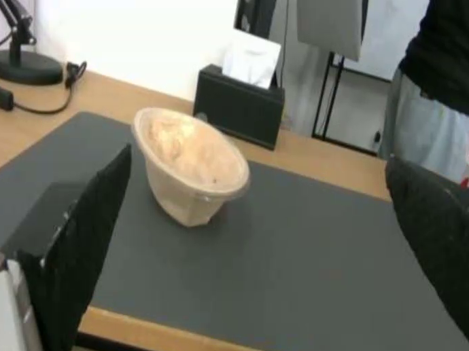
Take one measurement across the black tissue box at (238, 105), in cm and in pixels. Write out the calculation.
True span ≈ 19.7 cm
Opposite edges: (196, 91), (280, 120)
Apparent span = √((280 − 196)² + (120 − 91)²) = 89 px
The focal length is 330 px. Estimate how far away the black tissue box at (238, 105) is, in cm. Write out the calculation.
Depth = focal length × true span ÷ apparent span = 330 × 19.7 ÷ 89 = 73.0 cm
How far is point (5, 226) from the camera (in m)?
0.335
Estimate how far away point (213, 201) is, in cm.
40.5
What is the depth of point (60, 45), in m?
0.913
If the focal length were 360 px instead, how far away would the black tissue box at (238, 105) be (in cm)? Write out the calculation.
Depth = focal length × true span ÷ apparent span = 360 × 19.7 ÷ 89 = 79.7 cm
